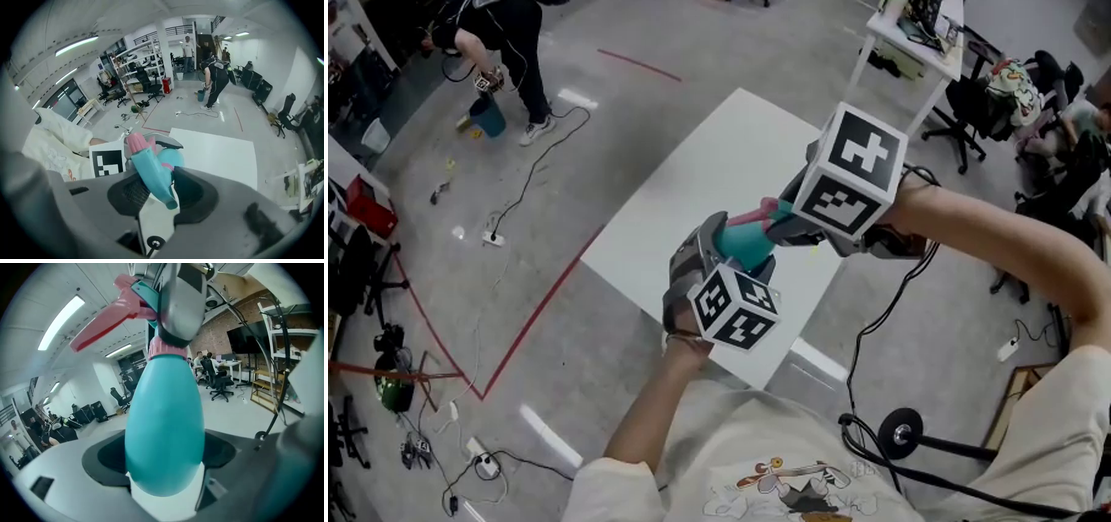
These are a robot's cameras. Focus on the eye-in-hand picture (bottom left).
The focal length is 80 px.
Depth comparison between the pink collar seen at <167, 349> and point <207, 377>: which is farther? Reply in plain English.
Point <207, 377> is further away.
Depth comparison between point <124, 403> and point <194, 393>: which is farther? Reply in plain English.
Point <124, 403> is further away.
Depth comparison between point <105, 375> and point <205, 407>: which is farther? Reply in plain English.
Point <105, 375> is further away.
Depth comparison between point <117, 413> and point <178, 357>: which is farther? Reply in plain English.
Point <117, 413> is further away.
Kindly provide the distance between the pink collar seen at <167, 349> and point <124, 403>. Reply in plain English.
Straight line: 348 cm.
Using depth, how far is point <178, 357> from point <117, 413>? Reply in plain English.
Just about 362 cm.
